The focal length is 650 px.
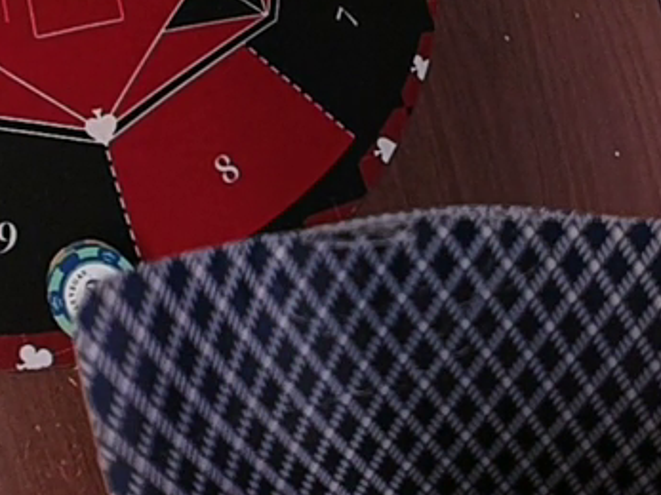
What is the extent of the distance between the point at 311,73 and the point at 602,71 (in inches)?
9.59

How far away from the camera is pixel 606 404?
56 millimetres

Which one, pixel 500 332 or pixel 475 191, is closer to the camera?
pixel 500 332

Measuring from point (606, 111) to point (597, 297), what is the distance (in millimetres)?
439

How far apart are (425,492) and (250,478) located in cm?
1.7

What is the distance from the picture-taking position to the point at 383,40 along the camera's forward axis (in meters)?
0.360

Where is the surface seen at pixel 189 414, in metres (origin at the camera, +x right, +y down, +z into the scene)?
(-0.011, 0.013, 0.050)

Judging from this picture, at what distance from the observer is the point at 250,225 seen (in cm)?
31.4

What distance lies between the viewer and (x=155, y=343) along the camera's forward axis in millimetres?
48

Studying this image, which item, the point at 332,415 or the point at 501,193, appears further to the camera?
the point at 501,193

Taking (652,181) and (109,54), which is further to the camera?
(652,181)

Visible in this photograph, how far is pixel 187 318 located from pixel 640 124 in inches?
19.23

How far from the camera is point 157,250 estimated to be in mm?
293

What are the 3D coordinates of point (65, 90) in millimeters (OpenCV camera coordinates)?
(-126, -71, 283)

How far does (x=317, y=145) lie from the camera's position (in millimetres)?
334

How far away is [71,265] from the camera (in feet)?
0.833

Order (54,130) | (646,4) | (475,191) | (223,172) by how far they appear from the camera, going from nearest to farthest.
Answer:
(54,130) < (223,172) < (475,191) < (646,4)

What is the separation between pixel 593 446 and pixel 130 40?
29.6 cm

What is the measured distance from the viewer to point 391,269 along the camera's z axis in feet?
0.172

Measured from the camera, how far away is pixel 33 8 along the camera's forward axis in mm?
278

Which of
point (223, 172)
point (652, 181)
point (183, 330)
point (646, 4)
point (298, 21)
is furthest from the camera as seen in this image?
point (646, 4)

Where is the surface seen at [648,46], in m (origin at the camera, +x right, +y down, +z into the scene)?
(0.264, -0.169, 0.478)
